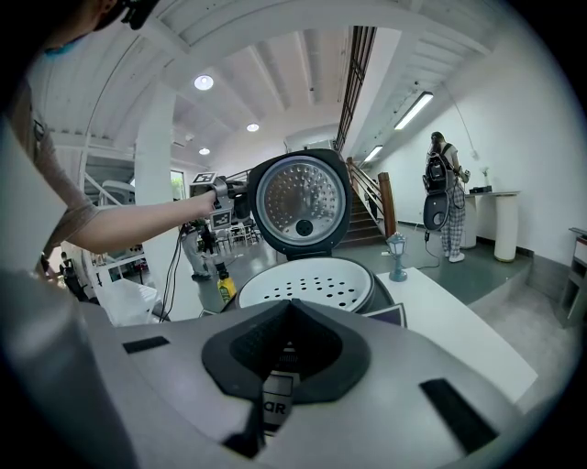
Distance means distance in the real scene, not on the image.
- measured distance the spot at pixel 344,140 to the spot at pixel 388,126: 1.85 m
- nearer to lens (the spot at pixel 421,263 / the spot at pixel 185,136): the spot at pixel 421,263
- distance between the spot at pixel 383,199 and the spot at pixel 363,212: 0.93 m
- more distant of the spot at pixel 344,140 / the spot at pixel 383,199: the spot at pixel 344,140
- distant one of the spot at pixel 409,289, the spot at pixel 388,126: the spot at pixel 388,126
